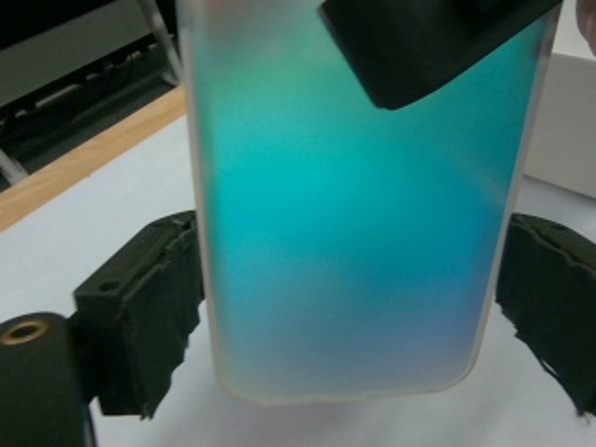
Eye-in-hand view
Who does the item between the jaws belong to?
The photo doesn't show who owns it, so I can't tell.
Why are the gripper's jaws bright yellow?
They aren't yellow; they're black.
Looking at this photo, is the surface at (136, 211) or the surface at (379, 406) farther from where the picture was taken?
the surface at (136, 211)
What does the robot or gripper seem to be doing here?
It seems to be gripping or picking up a flat, rounded-corner blue-green object above a white surface.
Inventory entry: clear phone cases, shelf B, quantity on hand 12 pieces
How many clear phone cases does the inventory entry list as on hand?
12 pieces
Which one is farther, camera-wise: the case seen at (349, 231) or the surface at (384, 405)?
the surface at (384, 405)
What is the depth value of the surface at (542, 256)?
8.0cm
